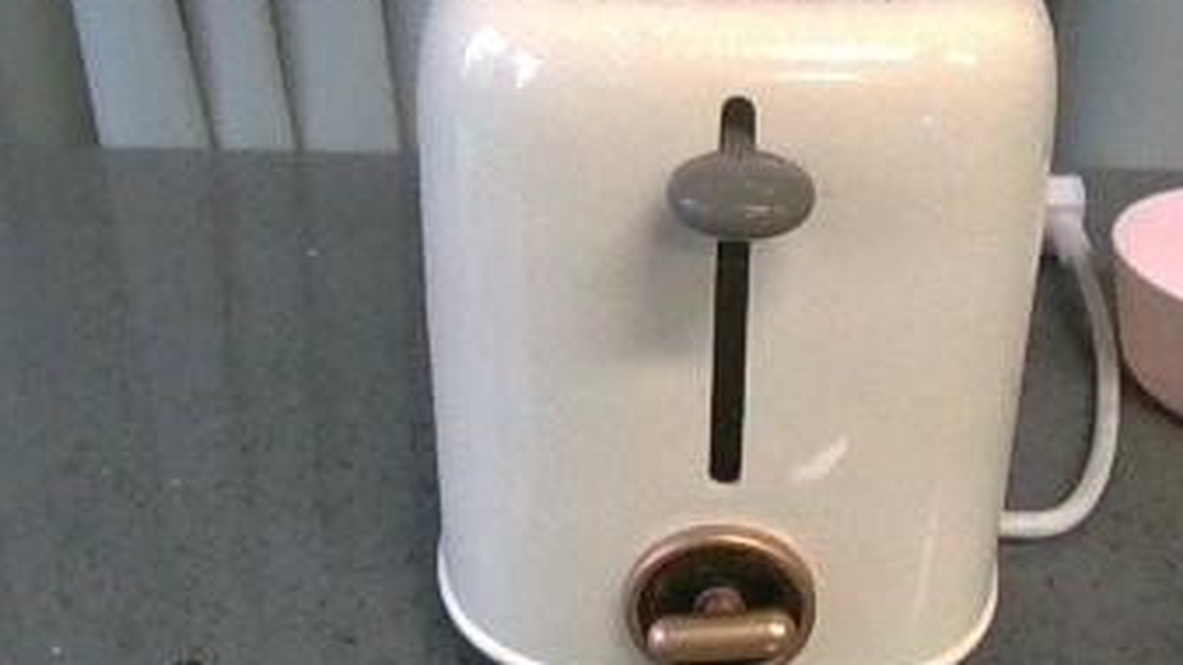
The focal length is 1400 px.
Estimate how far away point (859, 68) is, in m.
0.243
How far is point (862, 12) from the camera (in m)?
0.247
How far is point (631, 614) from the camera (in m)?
0.283
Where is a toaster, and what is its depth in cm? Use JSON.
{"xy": [736, 176], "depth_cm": 22.8}
